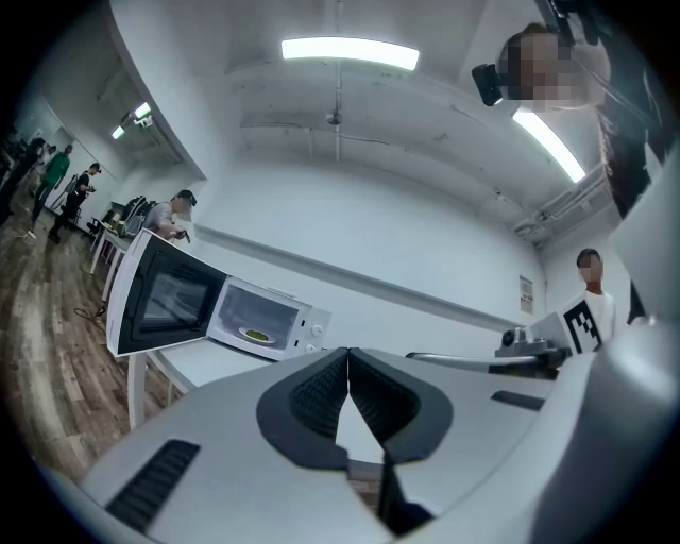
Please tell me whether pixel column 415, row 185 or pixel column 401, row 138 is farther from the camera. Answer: Pixel column 415, row 185.
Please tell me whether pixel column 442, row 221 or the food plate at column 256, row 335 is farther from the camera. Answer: Pixel column 442, row 221.
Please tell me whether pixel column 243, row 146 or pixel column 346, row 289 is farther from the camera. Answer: Pixel column 243, row 146.
